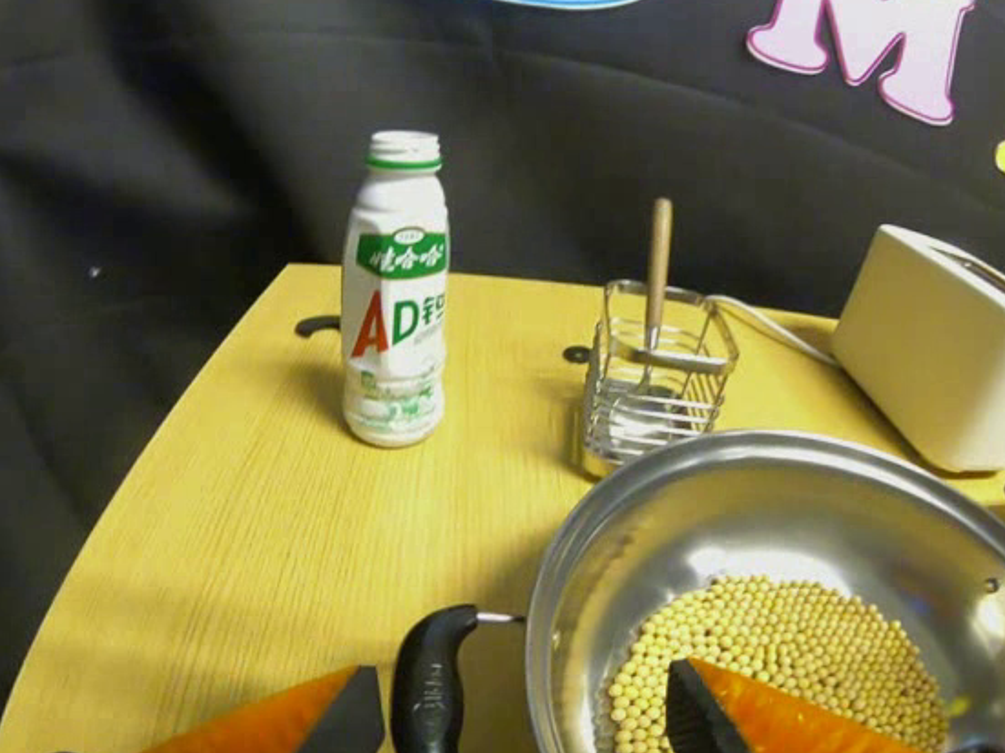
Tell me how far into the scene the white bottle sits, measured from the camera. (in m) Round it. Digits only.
0.28
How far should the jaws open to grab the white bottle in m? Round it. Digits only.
0.05
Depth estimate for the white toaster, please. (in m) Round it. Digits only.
0.38
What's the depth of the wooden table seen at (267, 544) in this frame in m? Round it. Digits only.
0.26
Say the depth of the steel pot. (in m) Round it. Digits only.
0.29
